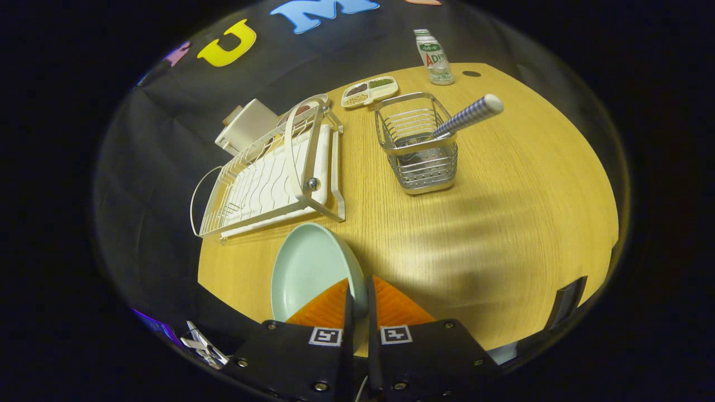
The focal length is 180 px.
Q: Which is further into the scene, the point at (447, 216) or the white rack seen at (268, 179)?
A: the white rack seen at (268, 179)
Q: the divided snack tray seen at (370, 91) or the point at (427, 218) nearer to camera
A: the point at (427, 218)
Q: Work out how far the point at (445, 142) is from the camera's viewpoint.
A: 13 cm
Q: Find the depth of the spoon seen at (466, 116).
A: 9 cm
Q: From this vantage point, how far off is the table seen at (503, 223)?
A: 15 cm
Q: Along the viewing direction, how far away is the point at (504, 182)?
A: 17 cm
